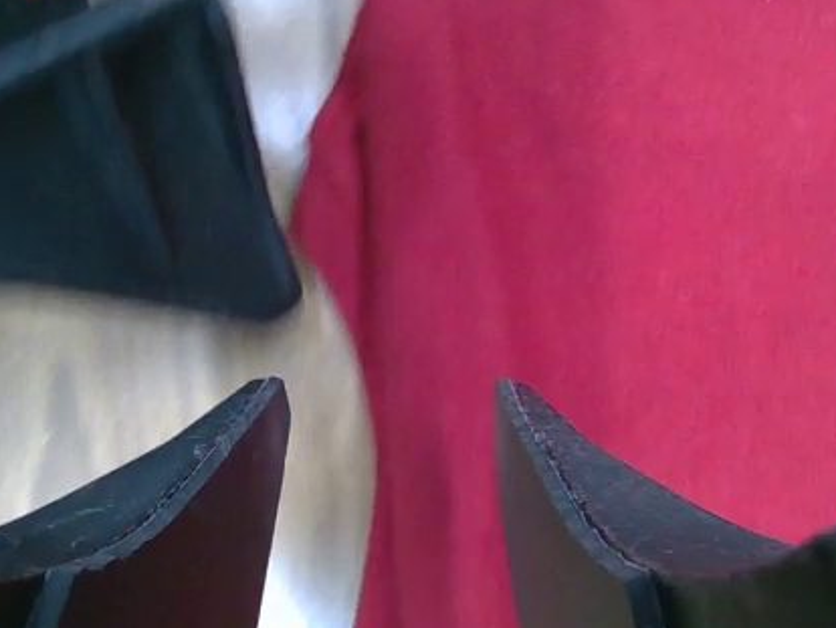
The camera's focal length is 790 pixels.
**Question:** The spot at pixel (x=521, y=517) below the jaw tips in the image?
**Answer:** Yes.

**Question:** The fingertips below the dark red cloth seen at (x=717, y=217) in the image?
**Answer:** Yes.

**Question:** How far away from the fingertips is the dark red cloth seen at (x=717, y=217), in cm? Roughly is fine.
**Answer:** 10 cm.

